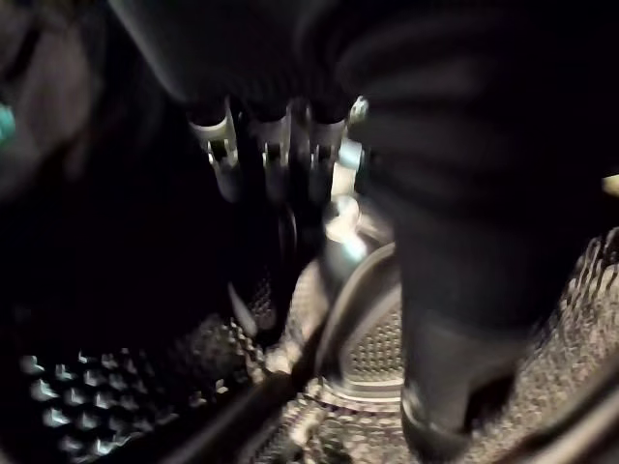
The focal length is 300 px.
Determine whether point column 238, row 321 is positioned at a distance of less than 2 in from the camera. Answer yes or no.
no
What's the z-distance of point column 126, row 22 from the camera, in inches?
around 2.5 in
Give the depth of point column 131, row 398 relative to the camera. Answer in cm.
around 9.4 cm
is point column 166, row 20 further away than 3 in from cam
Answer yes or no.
no
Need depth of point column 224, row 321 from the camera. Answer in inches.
around 4.5 in
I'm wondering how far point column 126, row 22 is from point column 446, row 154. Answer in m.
around 0.070 m
